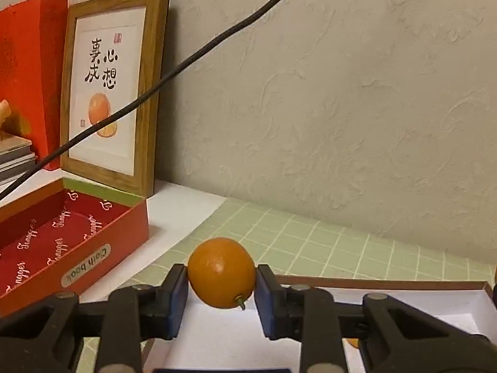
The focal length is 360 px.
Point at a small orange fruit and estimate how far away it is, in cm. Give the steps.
Pixel: (221, 270)
Edge pixels: (221, 237), (221, 308)
Size in the image = 308 − 237 = 71 px
Actual size ≈ 3.0 cm
Distance from the camera = focal length × actual size / size in the image = 360 × 3.0 / 71 = 15.2 cm
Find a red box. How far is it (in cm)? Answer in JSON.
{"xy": [29, 30], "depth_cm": 59.0}
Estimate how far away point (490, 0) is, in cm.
30.4
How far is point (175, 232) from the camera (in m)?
0.48
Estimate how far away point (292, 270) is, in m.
0.41
